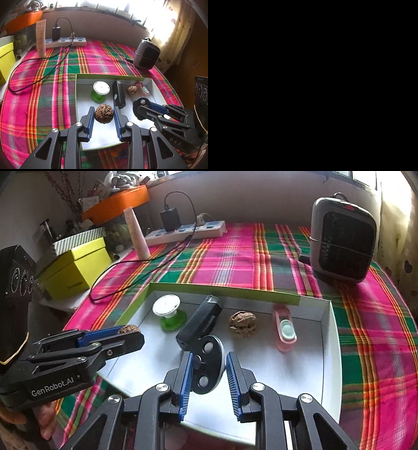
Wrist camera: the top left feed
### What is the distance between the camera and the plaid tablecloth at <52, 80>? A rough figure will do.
18 cm

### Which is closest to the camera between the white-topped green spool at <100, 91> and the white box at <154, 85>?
The white-topped green spool

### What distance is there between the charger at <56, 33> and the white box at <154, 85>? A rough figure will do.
46 cm

